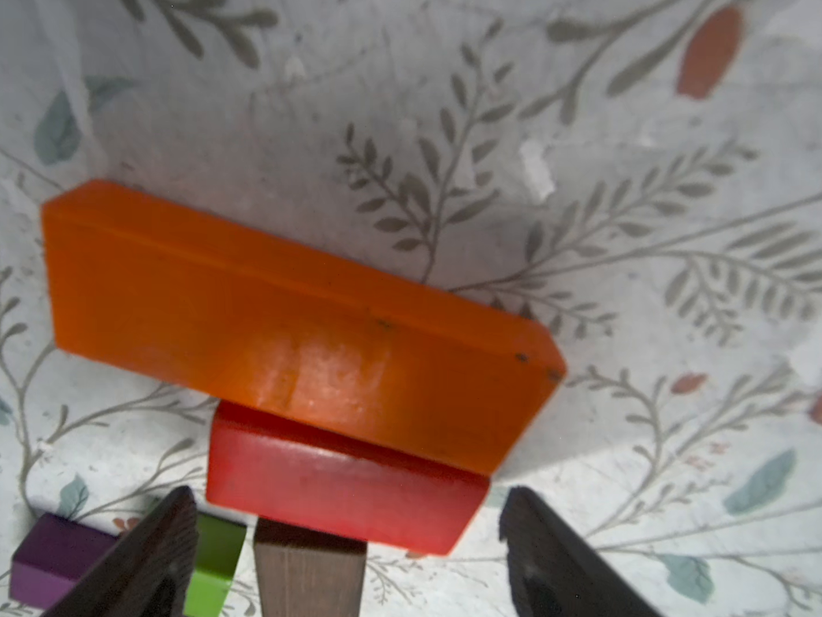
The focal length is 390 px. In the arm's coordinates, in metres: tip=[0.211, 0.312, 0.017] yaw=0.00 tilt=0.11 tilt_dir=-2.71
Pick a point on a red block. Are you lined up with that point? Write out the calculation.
Red block: pixel (339, 484)
Going straight down, the gripper lands at: (359, 507)
Gap right in the picture: about -0.004 m
Gap up in the picture: about 0.013 m
Picture right, in the arm's axes = (cos(yaw), sin(yaw)) = (cos(0.00), sin(0.00)) = (1.000, 0.000)
Picture up, in the arm's axes = (-sin(yaw), cos(yaw)) = (0.000, 1.000)
Move = gap right * picture right + gap up * picture up = -0.004 * (1.000, 0.000) + 0.013 * (0.000, 1.000) = (-0.004, 0.013) m
New position = tip + move = (0.211, 0.312) + (-0.004, 0.013) = (0.207, 0.325) m
Length of the move = sqrt((-0.004)^2 + 0.013^2) = 0.014 m
Lined up (within 0.02 m)? 0.014 < 0.02, so yes
